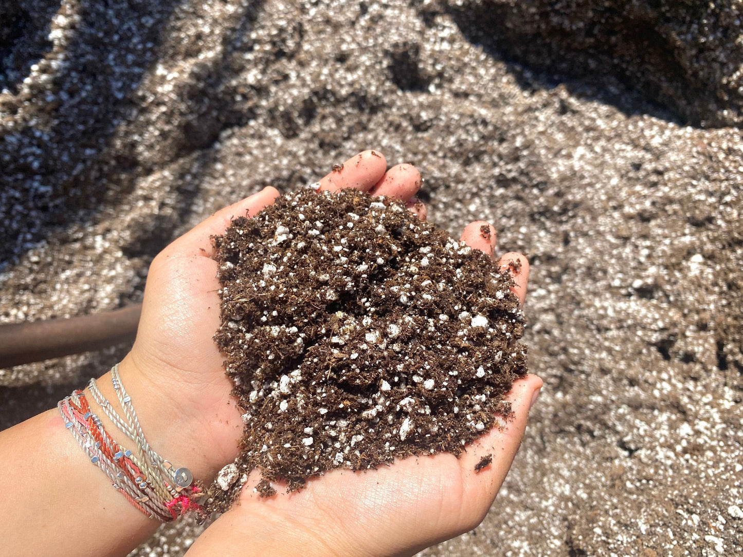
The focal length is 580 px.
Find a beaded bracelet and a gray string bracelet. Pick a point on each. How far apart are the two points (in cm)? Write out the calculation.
Beaded bracelet: at (125, 463), depth ≈ 22.3 cm
Gray string bracelet: at (123, 478), depth ≈ 22.2 cm
Offset in the image plane ≈ 0.5 cm
Depth offset = 22.3 − 22.2 = 0.1 cm
Distance = √(offset in the image plane² + depth offset²) = √(0.5² + 0.1²) = 0.5 cm
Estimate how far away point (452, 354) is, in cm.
21.8
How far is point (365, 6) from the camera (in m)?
0.300
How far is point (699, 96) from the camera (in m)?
0.278
